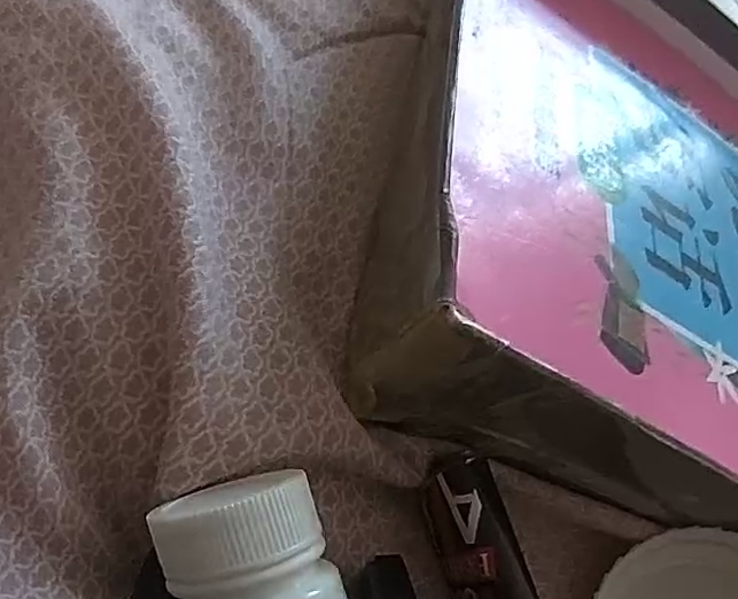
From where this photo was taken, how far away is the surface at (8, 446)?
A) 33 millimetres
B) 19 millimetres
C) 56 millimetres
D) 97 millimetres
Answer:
D)
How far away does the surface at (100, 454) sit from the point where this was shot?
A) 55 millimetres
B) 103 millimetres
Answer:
B)
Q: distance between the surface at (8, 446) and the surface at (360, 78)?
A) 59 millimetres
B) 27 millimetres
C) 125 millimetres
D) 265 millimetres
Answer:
C)
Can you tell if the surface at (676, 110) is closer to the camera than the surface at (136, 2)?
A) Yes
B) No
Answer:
B)
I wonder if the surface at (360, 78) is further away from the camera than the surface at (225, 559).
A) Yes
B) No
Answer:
A)
